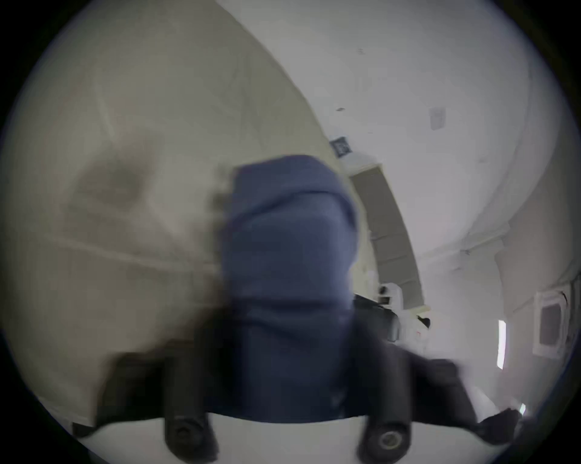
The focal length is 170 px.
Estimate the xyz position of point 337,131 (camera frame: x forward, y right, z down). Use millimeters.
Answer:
(1046, 330, -717)

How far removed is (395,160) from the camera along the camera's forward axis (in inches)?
48.69

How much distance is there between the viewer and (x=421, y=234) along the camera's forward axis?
7.067ft

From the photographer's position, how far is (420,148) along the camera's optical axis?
1086 millimetres

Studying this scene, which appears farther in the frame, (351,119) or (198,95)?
(351,119)

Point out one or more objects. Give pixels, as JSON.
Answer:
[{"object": "shirt", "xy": [288, 234]}]

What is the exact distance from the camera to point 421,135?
96.8 cm

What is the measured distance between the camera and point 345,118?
954mm

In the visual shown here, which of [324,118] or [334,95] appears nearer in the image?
[334,95]

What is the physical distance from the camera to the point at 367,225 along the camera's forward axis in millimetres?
1126

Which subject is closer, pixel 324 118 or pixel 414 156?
pixel 324 118

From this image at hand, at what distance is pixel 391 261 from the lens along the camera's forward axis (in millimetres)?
951

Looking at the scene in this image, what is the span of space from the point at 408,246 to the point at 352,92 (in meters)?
1.040

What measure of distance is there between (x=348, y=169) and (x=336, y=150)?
0.235 metres

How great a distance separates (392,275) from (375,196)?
2.004 ft

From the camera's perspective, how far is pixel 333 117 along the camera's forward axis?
954mm

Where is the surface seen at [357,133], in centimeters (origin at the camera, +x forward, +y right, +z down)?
(105.0, 48.2, -72.2)

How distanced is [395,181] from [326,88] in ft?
3.744
